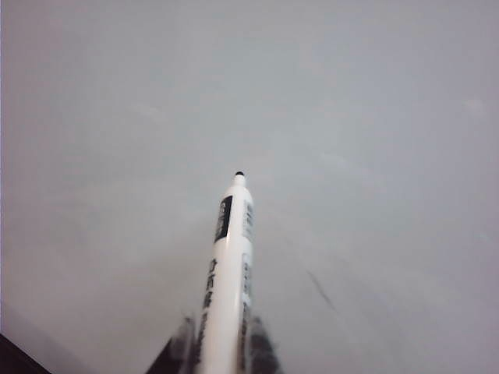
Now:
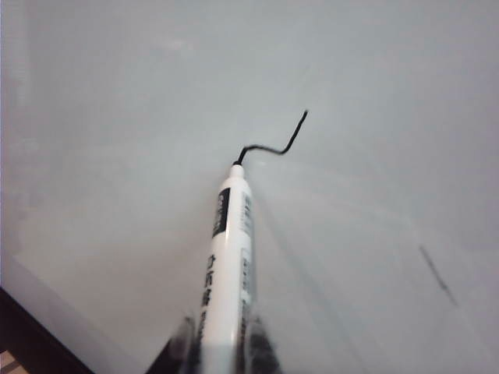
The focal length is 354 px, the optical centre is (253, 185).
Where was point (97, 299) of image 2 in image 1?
[82, 329]
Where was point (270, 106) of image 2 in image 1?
[210, 185]
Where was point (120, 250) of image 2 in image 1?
[104, 287]
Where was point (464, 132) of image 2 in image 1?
[312, 204]
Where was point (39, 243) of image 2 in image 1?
[31, 286]
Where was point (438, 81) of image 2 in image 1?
[297, 177]
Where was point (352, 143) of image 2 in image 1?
[257, 209]
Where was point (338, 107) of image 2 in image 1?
[249, 188]
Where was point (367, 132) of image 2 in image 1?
[265, 203]
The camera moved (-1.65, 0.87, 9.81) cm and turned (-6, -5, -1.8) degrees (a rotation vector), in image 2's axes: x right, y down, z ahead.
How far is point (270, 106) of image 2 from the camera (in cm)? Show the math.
Match in image 1: (210, 185)
Lens distortion: small
Corrected for the turn = (210, 185) rotated by (6, 5, 1.8) degrees = (242, 147)
Disparity in y = 147 - 106 = 41 px
Pixels from centre = 147 - 185 = -38 px
Depth = (focal length * move down - pixels from centre * move ahead) / disparity = (354 * 0.87 - (-38) * 9.81) / 41 = (307.98 - (-372.78)) / 41 = 680.76 / 41 = 16.6 cm
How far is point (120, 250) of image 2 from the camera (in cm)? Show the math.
Match in image 1: (104, 287)
Lens distortion: small
Corrected for the turn = (104, 287) rotated by (6, 5, 1.8) degrees = (140, 241)
Disparity in x = 140 - 120 = 20 px
Pixels from centre = 140 - 253 = -113 px
Depth = (focal length * move right - pixels from centre * move ahead) / disparity = (354 * (-1.65) - (-113) * 9.81) / 20 = (-584.1 - (-1108.53)) / 20 = 524.43 / 20 = 26.2 cm
